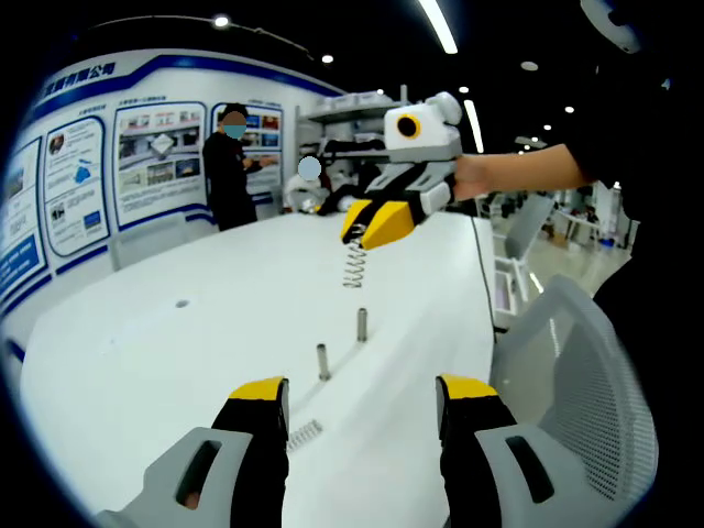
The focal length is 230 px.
### How much farther from the camera is the point at (402,316) than the point at (532,158)?
by 0.7 ft

### Straight-line distance, the point at (220,103) to the point at (481,319)?
Just about 8.6 ft.

### Which one's nearer, the point at (384,108) or the point at (194,107)?
The point at (194,107) is in front.

